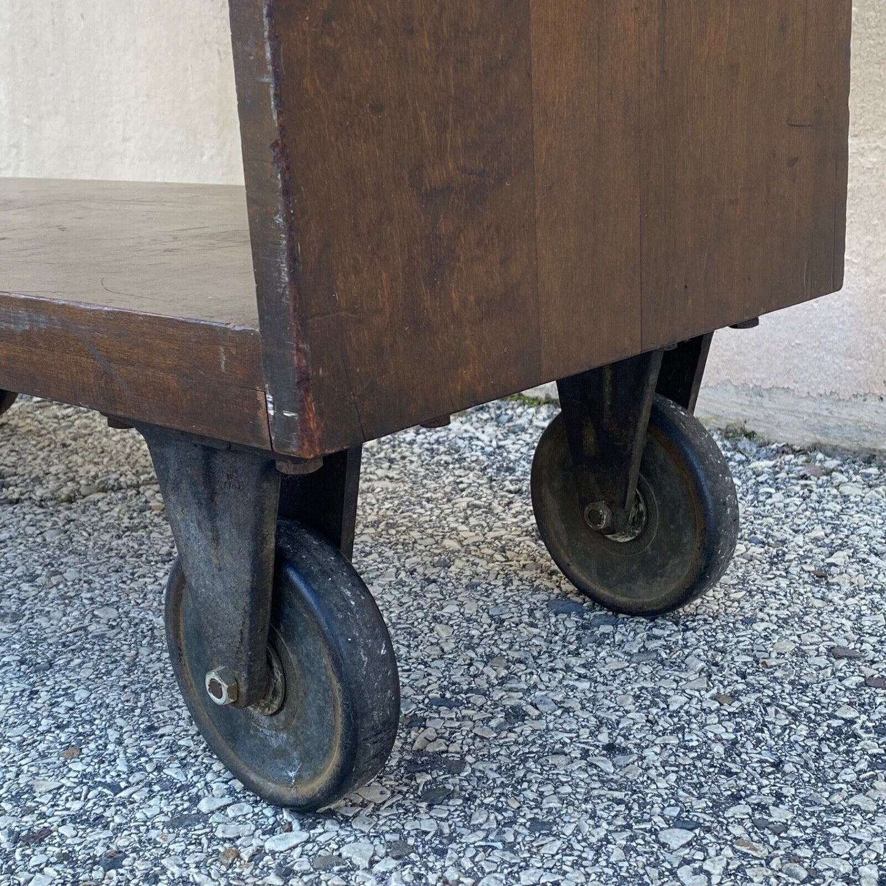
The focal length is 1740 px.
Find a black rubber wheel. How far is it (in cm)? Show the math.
Location: (314, 680)
Edge pixels: (290, 523), (306, 810)
Span in the image = √((306 - 290)² + (810 - 523)²) = 287 px
Real span ≈ 15.2 cm
Distance = focal length · real span / span in the image = 1740 · 15.2 / 287 = 92.2 cm
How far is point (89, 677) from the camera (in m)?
1.128
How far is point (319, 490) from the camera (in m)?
0.946
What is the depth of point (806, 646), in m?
1.132
